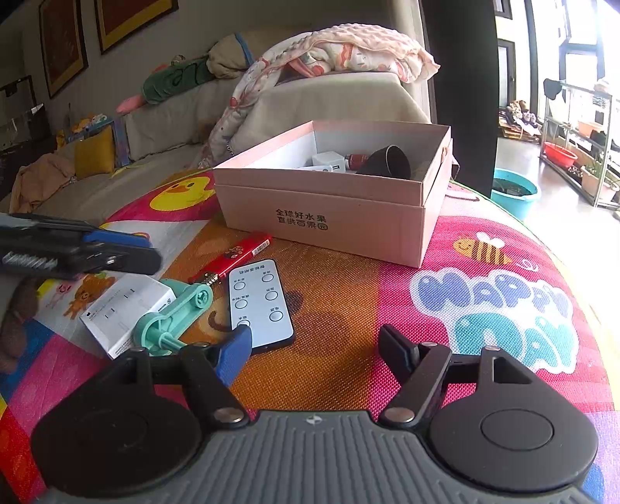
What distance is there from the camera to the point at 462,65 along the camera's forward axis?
672mm

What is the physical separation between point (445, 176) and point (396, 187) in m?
0.123

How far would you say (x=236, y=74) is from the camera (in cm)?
94.7

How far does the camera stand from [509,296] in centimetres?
16.5

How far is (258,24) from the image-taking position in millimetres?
936

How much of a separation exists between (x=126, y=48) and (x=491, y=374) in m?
2.007

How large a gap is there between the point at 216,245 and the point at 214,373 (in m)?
0.214

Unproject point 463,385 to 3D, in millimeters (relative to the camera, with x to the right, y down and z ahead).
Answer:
(72, 59, 116)

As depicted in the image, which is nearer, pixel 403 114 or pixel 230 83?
pixel 403 114

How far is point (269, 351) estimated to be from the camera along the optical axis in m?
0.165

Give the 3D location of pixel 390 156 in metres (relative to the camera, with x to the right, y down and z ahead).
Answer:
(0.082, -0.113, 0.289)

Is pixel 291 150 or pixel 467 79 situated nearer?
pixel 291 150

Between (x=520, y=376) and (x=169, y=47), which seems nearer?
(x=520, y=376)

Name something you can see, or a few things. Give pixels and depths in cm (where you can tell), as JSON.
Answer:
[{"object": "red lighter", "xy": [232, 257], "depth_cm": 23.1}, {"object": "open pink cardboard box", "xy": [387, 229], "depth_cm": 19.6}, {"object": "white carton", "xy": [124, 310], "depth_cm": 17.1}, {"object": "teal plastic clamp", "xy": [174, 316], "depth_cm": 17.2}, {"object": "teal basin", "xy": [513, 191]}, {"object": "metal shelf", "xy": [581, 131]}]

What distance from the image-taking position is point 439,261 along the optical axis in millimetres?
205

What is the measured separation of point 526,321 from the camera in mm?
148

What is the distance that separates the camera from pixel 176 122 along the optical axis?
111.3 centimetres

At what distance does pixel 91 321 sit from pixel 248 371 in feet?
0.415
